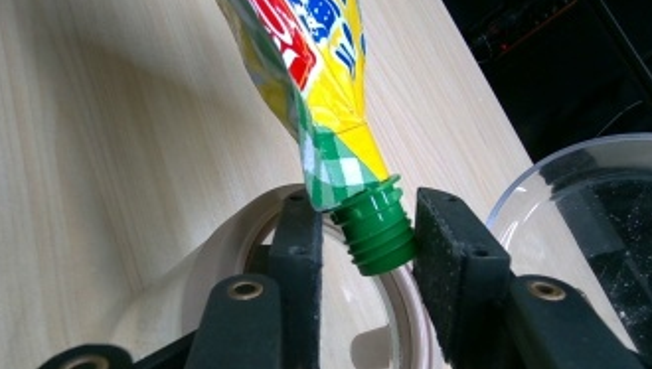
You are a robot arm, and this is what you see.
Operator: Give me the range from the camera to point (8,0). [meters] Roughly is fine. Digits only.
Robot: 0.20
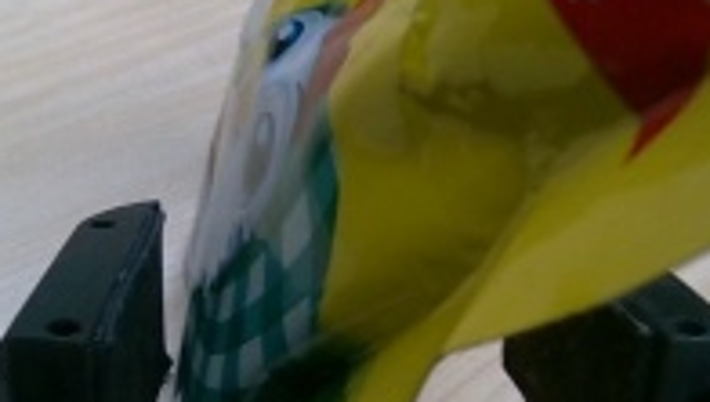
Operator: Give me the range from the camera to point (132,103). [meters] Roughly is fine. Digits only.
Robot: 0.20
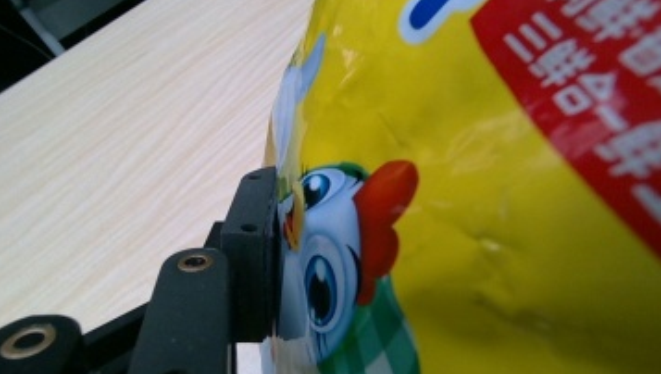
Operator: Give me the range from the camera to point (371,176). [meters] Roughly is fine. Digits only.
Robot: 0.06
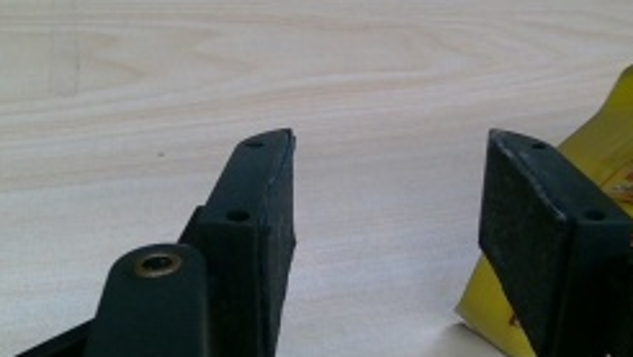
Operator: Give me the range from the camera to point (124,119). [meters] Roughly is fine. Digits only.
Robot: 0.20
